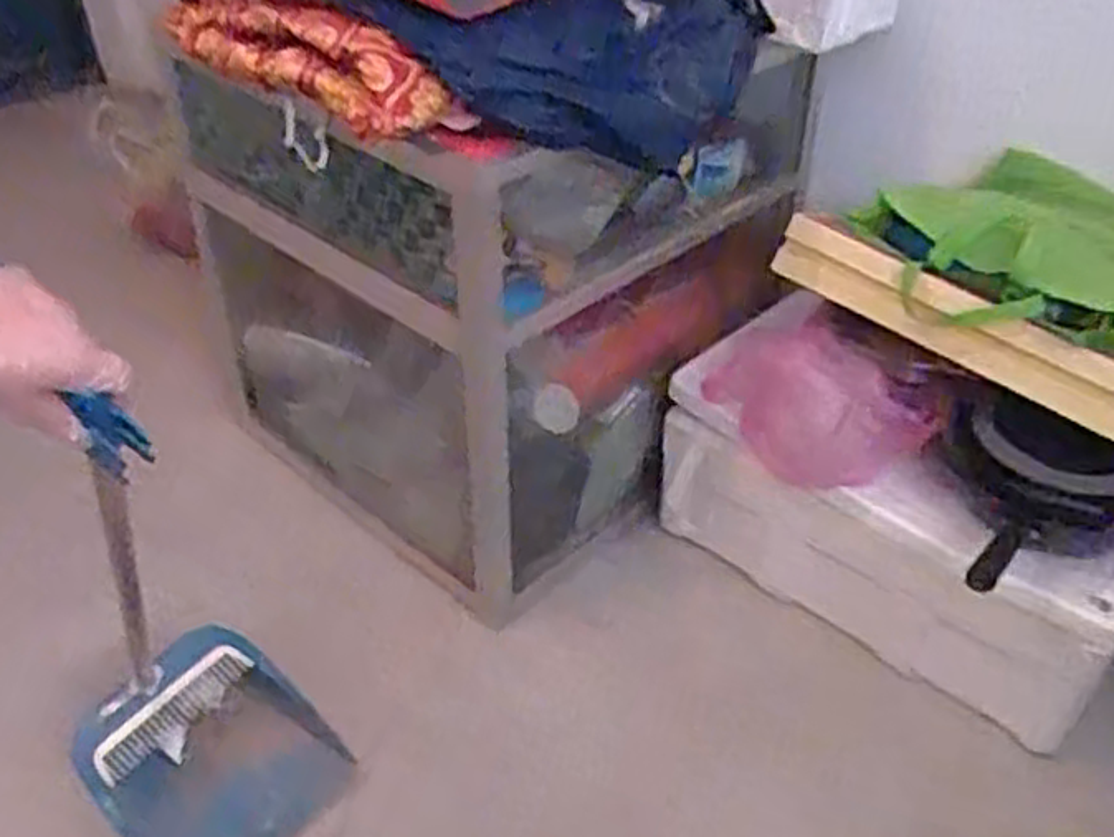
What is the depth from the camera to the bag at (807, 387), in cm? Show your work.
Edges: (752, 330), (890, 467)
True span across the line of sight ≈ 27.2 cm
Apparent span = √((890 − 752)² + (467 − 330)²) = 194 px
Focal length ≈ 1070 px
Distance from the camera = focal length × true span / apparent span = 1070 × 27.2 / 194 = 150.0 cm
